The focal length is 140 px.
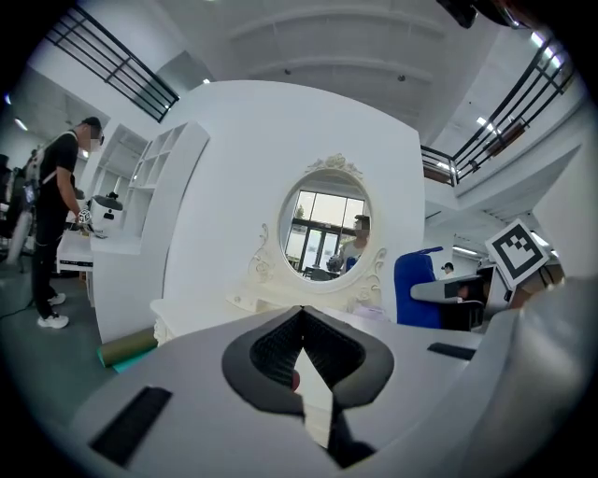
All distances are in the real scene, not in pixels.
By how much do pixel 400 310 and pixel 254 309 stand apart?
55.0 centimetres

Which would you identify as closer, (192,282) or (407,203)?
(407,203)

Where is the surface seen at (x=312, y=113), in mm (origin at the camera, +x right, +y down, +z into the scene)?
(85, -876, 806)

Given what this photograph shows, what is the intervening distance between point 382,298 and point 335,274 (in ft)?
0.790

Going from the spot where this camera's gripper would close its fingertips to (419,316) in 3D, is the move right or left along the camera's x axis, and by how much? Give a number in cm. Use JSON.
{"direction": "right", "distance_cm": 16.1}

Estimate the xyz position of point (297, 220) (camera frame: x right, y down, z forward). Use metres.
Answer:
(-0.015, -0.087, 0.736)

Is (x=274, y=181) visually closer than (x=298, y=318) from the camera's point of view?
No

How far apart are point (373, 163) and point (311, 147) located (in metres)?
0.358

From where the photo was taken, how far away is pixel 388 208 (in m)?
0.611

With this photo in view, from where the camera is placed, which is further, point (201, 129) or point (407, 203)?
point (201, 129)

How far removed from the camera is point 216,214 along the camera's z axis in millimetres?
822

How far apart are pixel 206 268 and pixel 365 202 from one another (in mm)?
995

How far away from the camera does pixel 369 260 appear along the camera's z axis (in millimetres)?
581

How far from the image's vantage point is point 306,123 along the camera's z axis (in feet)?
2.593

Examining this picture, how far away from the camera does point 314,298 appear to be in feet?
2.004

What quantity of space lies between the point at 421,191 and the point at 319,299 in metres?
0.771

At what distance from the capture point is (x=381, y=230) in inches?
23.30

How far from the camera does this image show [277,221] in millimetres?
702

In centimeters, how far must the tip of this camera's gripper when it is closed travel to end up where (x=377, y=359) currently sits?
7.3

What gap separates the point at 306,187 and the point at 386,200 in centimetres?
41.5

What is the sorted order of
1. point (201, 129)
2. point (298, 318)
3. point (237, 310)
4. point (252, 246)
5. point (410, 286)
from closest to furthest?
point (298, 318)
point (410, 286)
point (237, 310)
point (252, 246)
point (201, 129)

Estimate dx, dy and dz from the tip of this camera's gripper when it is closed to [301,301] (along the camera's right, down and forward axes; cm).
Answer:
(-0.4, 24.3, 50.9)

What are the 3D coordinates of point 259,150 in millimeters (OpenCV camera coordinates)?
(-272, -572, 828)

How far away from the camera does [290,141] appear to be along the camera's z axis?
78.5 centimetres

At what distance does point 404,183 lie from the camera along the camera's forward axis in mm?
619

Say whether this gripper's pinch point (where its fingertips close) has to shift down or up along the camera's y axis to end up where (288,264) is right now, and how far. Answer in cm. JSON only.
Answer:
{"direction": "down", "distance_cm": 8.1}

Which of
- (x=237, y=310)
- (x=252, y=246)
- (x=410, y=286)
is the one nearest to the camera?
(x=410, y=286)
